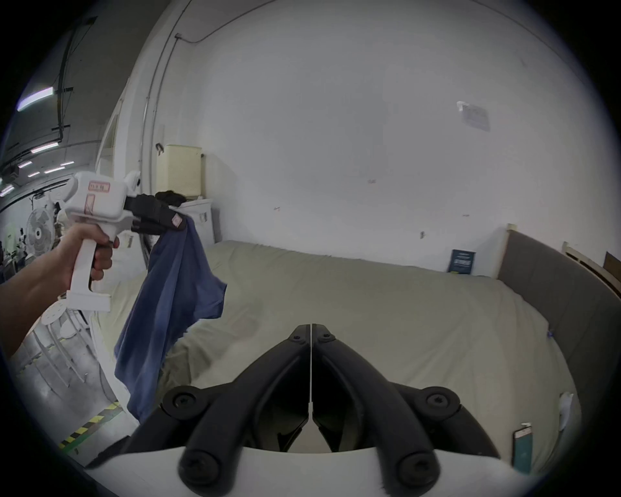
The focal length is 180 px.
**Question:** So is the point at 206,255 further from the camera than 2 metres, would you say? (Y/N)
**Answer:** N

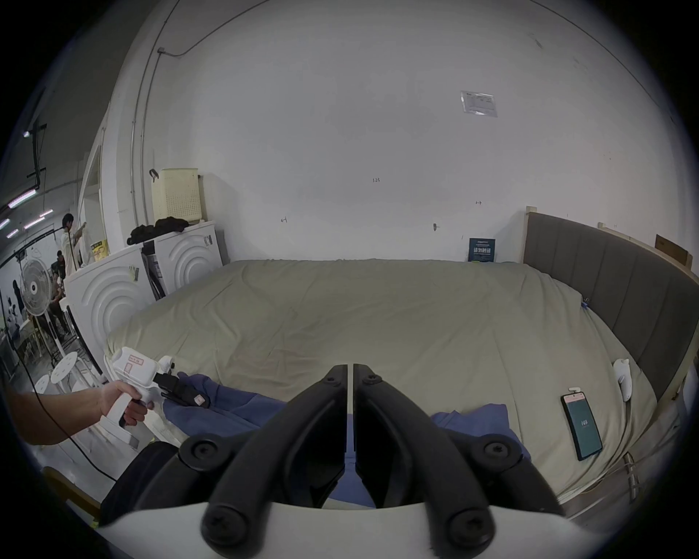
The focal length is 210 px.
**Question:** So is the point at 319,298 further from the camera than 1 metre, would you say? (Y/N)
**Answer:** N

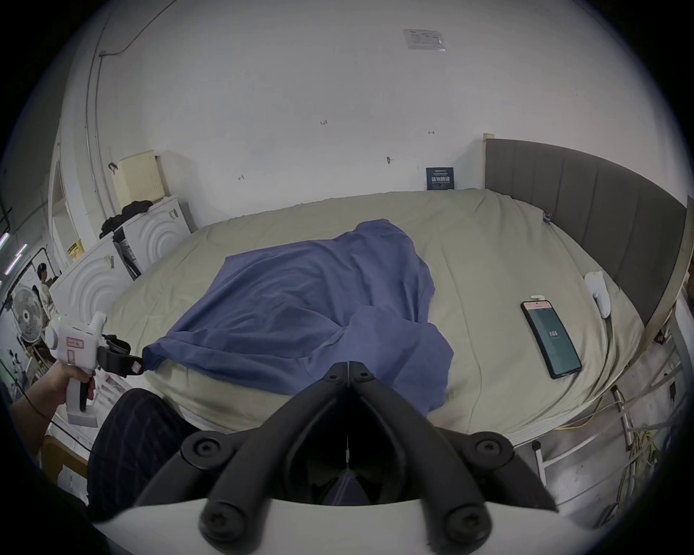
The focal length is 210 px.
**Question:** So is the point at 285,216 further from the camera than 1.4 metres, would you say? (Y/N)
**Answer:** N

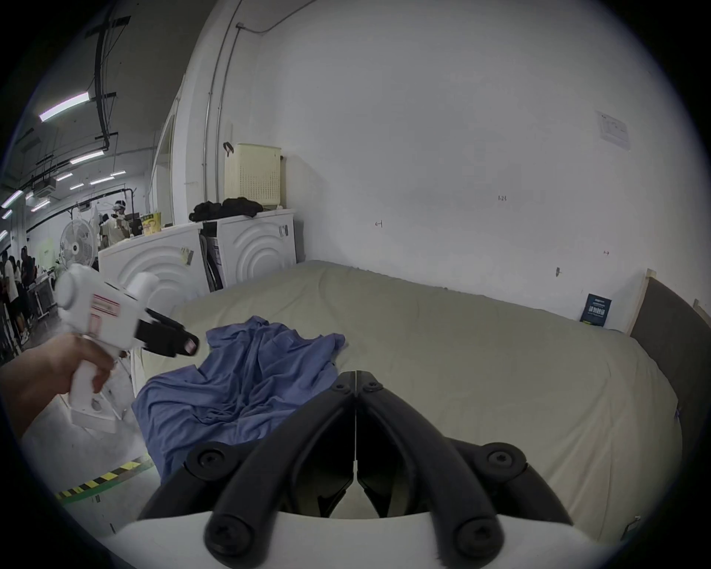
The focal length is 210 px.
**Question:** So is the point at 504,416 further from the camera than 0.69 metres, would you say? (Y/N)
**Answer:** N

